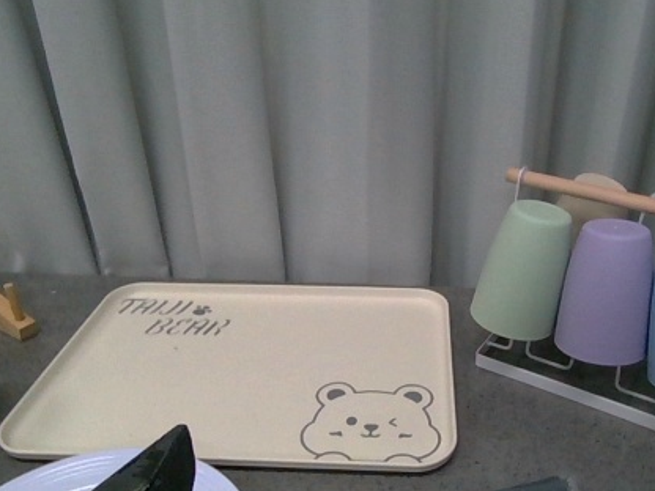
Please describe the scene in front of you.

A large tray decorated with a cartoon bear lies on a dark grey surface, with a curtain hanging behind it. To the right, upside-down cups hang on a rack with a wooden bar. Part of a plate shows at the bottom left, and a small wooden object sits at the left edge.

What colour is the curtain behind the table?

The curtain is a pale grey.

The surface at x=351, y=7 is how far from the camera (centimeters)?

about 60.4 centimeters

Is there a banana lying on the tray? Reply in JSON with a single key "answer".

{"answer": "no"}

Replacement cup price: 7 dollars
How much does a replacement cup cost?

7 dollars

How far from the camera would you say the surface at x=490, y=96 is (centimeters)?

about 64.1 centimeters

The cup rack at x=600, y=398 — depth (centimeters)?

about 51.6 centimeters

